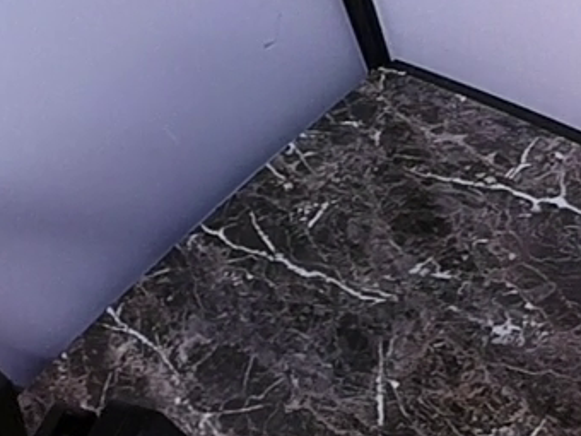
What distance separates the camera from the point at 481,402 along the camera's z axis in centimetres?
47.2

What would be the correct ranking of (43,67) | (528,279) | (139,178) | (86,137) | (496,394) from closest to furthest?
1. (496,394)
2. (528,279)
3. (43,67)
4. (86,137)
5. (139,178)

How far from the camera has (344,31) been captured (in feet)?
2.73

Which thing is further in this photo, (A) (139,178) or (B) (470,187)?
(A) (139,178)

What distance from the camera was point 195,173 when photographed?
781 millimetres

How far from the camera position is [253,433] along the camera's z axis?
1.757 feet

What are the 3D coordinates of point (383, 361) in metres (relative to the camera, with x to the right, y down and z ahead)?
(0.086, 0.135, 0.534)

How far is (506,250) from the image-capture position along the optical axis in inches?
21.99

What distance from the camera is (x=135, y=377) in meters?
0.63

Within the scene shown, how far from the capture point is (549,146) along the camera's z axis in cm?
62.0

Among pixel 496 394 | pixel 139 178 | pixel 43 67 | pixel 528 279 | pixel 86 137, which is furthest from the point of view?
pixel 139 178

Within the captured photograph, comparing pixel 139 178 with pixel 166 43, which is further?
pixel 139 178

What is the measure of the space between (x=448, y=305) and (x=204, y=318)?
10.67 inches

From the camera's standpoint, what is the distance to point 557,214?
22.09 inches

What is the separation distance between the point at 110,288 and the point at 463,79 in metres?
0.56

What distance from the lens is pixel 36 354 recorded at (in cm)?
73.1

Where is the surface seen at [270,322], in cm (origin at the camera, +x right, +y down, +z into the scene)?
(-2.2, 11.0, 61.3)

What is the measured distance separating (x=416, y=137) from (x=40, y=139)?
1.475ft

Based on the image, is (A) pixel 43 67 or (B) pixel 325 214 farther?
(B) pixel 325 214

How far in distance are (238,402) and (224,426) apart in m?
0.03

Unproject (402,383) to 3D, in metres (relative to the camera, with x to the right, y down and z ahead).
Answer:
(0.100, 0.152, 0.513)

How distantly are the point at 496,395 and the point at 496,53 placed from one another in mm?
418

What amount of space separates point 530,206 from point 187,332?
0.40 m
